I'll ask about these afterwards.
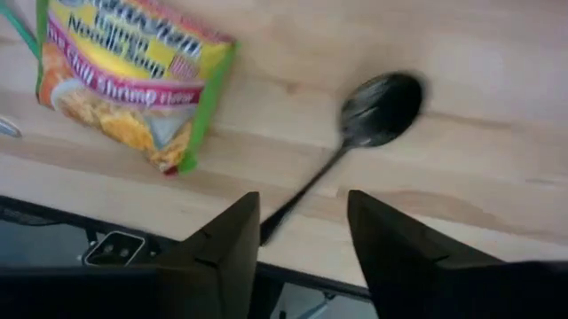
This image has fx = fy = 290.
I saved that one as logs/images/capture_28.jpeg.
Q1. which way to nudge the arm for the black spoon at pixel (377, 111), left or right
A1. Right.

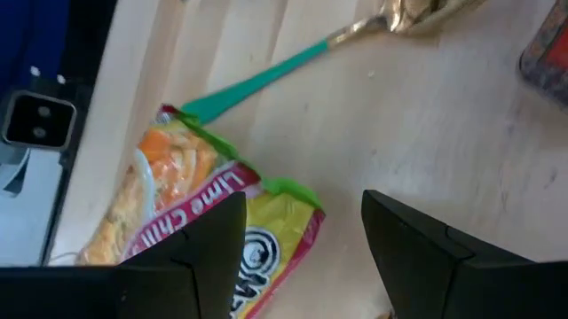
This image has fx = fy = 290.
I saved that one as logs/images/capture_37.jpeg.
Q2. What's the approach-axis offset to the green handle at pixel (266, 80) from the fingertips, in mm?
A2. Approximately 80 millimetres.

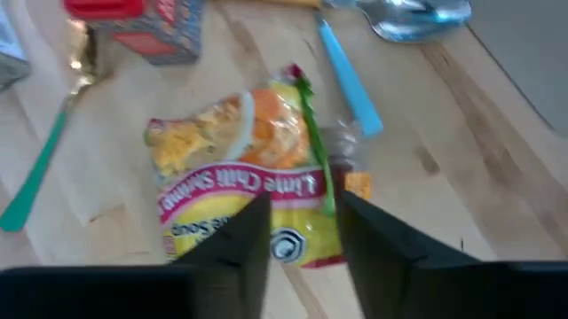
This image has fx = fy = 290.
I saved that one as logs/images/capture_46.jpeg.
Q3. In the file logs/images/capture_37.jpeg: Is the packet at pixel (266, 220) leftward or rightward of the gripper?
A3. Left.

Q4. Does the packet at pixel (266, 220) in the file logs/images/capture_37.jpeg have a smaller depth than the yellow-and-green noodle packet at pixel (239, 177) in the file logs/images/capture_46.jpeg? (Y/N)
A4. Y.

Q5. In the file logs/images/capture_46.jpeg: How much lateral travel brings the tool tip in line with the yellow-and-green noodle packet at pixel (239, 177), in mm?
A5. 34 millimetres to the left.

